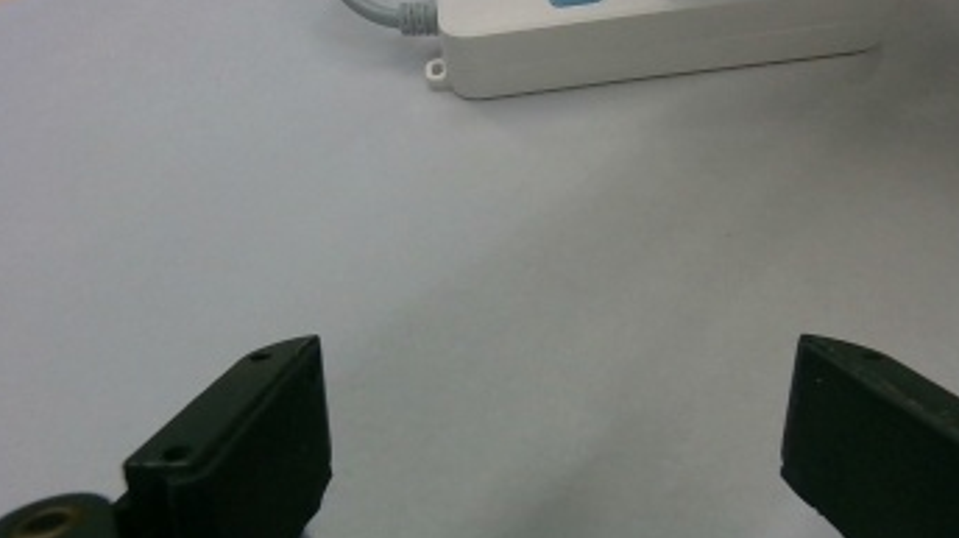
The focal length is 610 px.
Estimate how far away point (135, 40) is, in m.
0.283
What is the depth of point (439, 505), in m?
0.155
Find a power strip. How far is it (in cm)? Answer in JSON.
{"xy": [528, 40], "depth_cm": 21.2}
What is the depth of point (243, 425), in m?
0.072
